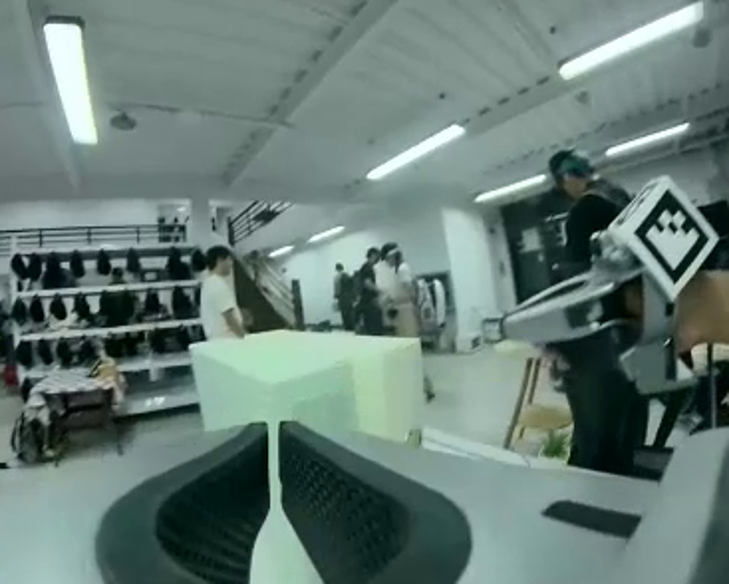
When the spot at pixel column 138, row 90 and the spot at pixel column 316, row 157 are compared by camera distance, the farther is the spot at pixel column 316, row 157.
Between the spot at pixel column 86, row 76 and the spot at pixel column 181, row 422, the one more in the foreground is the spot at pixel column 86, row 76.
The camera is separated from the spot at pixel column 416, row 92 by 2.6 m.
